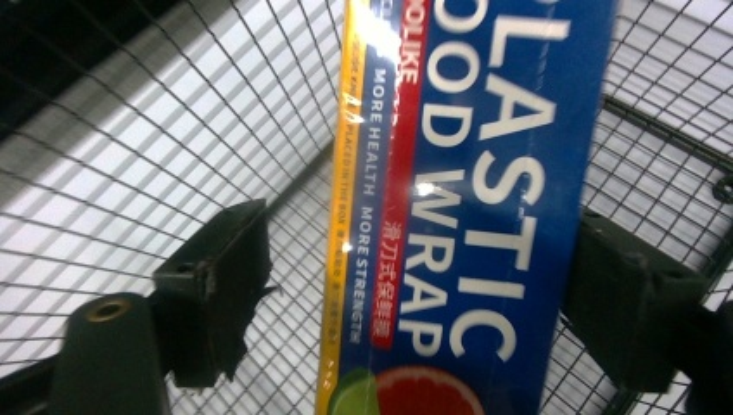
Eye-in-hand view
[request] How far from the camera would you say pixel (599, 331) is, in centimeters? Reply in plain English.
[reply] In this image, the depth of pixel (599, 331) is roughly 7.3 centimeters.
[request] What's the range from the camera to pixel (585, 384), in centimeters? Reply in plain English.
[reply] Seen from the camera, pixel (585, 384) lies at a depth of 18.1 centimeters.
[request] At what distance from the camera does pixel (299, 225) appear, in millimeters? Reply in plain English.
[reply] Pixel (299, 225) appears at a camera distance of 231 millimeters.
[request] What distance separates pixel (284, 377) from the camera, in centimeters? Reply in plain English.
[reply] Pixel (284, 377) lies at roughly 20.4 centimeters from the camera.
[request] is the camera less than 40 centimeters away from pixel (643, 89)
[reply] yep
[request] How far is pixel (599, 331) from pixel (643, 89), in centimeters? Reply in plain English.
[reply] The distance separating pixel (599, 331) and pixel (643, 89) is roughly 21.7 centimeters.
